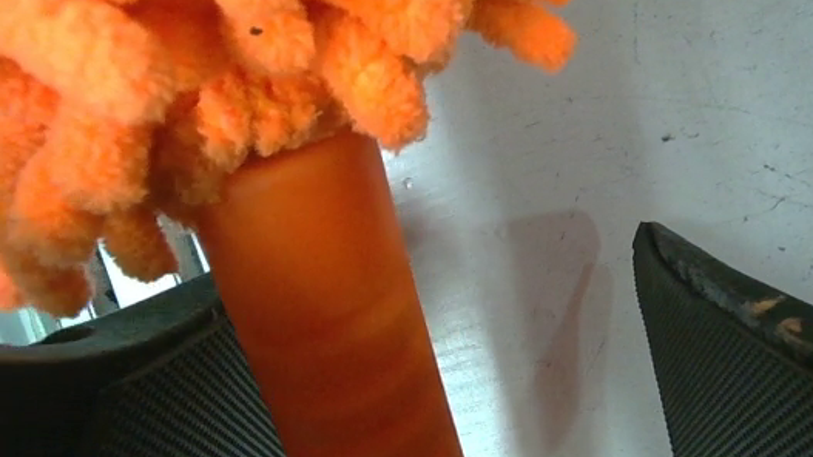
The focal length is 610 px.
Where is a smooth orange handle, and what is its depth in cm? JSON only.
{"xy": [303, 244], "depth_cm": 7.4}
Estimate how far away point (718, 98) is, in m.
0.16
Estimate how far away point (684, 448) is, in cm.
11.4
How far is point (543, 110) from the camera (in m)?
0.17
